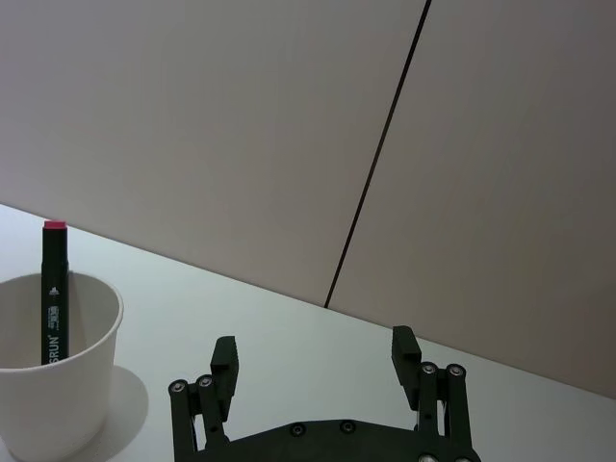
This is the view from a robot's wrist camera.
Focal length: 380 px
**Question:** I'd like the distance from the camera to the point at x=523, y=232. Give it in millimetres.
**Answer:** 398 mm.

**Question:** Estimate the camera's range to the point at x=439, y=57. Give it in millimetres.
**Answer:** 342 mm.

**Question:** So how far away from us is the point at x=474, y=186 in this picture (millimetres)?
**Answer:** 387 mm.

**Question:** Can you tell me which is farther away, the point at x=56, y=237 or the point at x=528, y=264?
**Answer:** The point at x=528, y=264.

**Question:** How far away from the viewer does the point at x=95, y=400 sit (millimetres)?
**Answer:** 257 mm.

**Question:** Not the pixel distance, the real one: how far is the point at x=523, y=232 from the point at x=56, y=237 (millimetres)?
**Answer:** 424 mm.

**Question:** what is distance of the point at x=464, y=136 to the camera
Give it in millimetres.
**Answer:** 368 mm.

